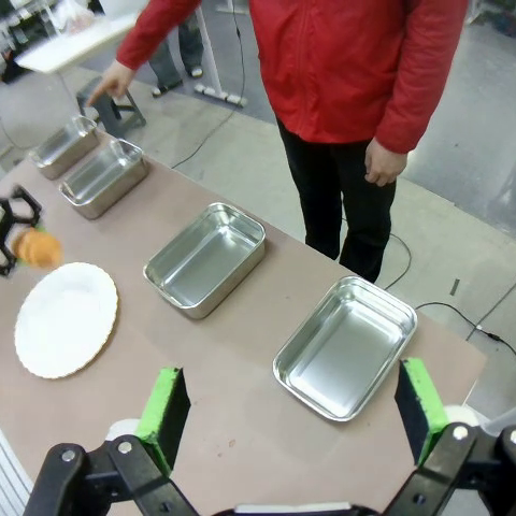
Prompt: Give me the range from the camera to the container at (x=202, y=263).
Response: 65.1 centimeters.

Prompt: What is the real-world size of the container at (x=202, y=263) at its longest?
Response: 19.1 centimeters.

